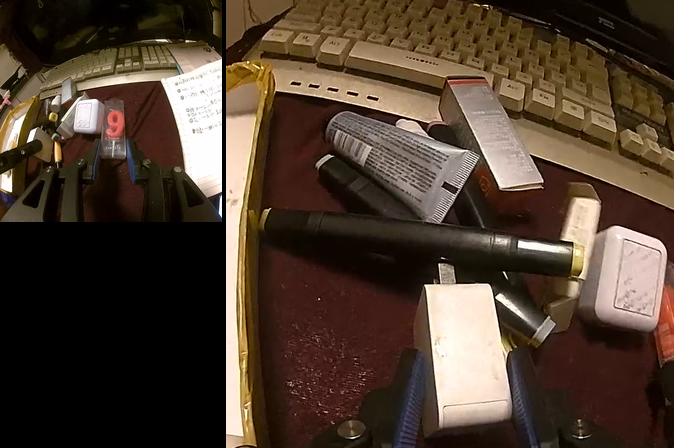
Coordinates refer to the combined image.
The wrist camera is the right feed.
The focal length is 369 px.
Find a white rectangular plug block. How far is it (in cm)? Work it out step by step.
Pixel: (461, 351)
Edges: (426, 361), (505, 353)
Apparent size = √((505 − 426)² + (361 − 353)²) = 79 px
Actual size ≈ 2.5 cm
Depth = focal length × actual size / apparent size = 369 × 2.5 / 79 = 11.7 cm
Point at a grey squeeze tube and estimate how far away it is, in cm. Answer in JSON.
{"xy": [399, 159], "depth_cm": 16.7}
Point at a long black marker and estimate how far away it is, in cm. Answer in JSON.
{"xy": [411, 234], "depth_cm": 14.6}
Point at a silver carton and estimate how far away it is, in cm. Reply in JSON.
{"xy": [491, 136], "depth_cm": 19.3}
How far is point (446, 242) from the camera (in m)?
0.144
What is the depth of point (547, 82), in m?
0.249
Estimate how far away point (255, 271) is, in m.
0.139
